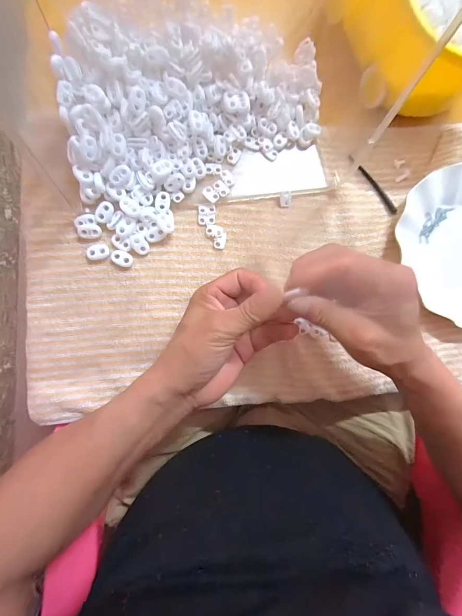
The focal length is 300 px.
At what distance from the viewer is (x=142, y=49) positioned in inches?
10.79

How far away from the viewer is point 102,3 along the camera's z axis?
0.253 m

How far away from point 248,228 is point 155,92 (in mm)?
159

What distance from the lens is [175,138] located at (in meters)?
0.300

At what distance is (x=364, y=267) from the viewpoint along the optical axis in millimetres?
214

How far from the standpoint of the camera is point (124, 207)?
0.987ft

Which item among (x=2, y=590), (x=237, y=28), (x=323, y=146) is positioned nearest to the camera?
(x=2, y=590)

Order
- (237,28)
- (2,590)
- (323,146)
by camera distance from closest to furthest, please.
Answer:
(2,590) < (237,28) < (323,146)

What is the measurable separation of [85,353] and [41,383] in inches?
1.93

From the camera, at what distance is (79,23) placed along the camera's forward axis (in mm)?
250

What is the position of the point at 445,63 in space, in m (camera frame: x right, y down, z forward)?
(0.199, -0.227, 0.272)

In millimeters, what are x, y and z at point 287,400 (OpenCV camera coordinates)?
(62, 102, 332)

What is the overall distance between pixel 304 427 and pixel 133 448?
24.4 cm

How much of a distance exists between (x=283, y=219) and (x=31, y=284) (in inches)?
10.85

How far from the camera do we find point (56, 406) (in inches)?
11.82

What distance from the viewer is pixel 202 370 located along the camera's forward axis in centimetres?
23.3

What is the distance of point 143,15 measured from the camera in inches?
10.21

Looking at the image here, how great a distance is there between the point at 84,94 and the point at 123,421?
0.962 ft

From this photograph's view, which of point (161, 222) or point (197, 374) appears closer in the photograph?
point (197, 374)

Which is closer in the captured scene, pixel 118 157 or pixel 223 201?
pixel 118 157

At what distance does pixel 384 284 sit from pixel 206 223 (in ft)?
0.637

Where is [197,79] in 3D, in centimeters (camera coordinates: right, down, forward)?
(-3.4, -23.2, 29.9)

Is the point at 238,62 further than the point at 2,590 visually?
Yes
